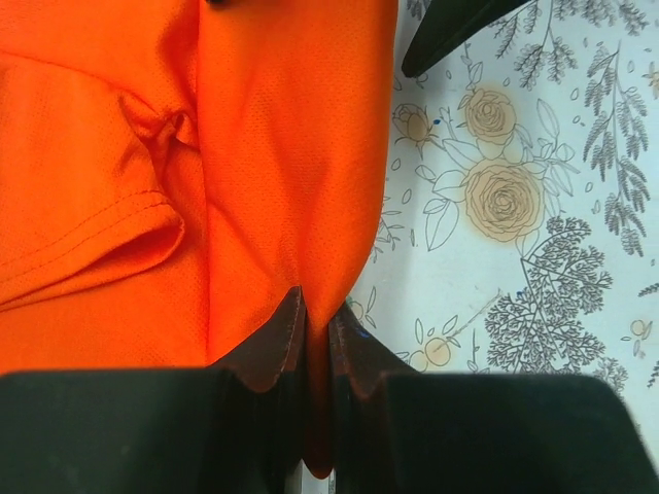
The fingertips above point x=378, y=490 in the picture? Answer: yes
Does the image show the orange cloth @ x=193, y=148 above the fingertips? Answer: yes
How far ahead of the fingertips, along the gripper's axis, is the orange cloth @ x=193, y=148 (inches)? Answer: approximately 2.0 inches
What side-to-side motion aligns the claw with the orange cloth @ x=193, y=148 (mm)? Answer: left by 50 millimetres
